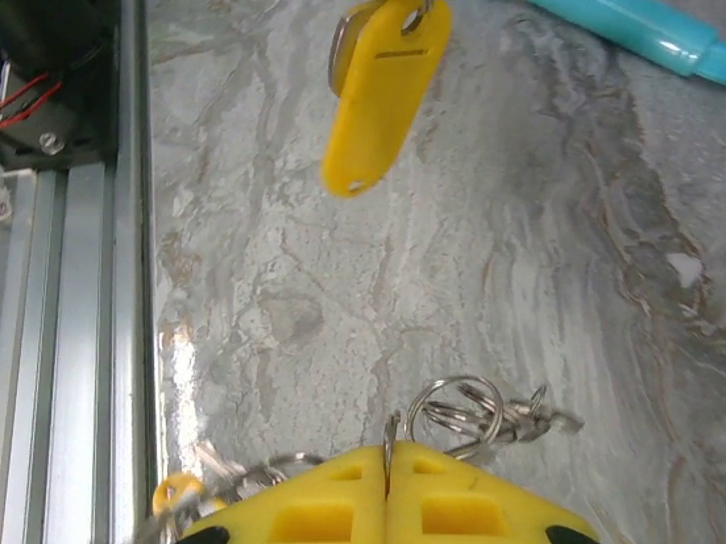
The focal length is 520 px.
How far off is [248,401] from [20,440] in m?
0.110

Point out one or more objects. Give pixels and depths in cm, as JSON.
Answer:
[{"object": "yellow-tagged key", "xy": [377, 78], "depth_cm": 9.7}]

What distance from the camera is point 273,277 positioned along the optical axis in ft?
0.942

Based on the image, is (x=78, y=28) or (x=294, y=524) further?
(x=78, y=28)

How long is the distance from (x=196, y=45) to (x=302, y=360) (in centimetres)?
25.5

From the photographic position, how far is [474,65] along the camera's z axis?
0.359m

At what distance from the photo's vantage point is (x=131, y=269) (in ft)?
0.965

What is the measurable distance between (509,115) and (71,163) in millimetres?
281

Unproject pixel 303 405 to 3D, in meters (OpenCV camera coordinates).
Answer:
(-0.029, 0.066, 0.254)

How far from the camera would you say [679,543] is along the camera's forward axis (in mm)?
219

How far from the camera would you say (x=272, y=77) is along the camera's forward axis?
14.14 inches

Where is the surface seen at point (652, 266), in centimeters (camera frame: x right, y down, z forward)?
(16.3, -0.3, 28.2)

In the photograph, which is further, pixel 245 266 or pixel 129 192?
pixel 129 192

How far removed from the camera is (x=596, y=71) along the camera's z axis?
0.352 m

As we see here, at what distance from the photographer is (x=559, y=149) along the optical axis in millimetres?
322

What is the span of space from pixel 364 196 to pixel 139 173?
144 millimetres

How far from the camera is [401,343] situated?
0.267 meters

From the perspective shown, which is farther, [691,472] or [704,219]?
[704,219]
